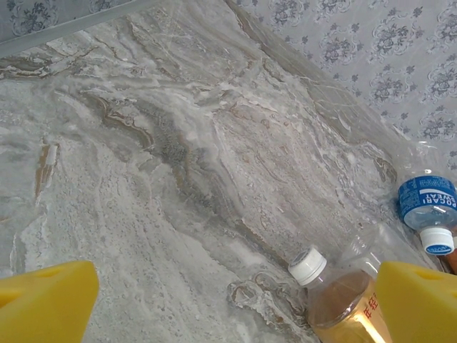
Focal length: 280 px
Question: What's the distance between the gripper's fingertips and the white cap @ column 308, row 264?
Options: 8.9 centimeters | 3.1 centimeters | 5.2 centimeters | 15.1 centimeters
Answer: 15.1 centimeters

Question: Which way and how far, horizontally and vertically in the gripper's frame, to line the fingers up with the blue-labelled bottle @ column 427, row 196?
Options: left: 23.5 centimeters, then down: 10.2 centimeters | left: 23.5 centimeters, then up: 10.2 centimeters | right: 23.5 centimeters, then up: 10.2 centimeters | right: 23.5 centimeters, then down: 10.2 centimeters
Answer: right: 23.5 centimeters, then down: 10.2 centimeters

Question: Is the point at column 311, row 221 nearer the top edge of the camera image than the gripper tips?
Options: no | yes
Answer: yes

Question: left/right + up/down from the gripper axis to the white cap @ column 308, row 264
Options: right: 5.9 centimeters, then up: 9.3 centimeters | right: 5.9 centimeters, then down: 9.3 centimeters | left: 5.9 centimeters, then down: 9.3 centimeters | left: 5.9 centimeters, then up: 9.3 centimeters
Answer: right: 5.9 centimeters, then down: 9.3 centimeters

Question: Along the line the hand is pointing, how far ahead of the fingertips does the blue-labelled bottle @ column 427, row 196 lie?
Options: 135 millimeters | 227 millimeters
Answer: 227 millimeters

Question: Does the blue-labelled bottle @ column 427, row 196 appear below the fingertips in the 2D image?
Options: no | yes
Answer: no

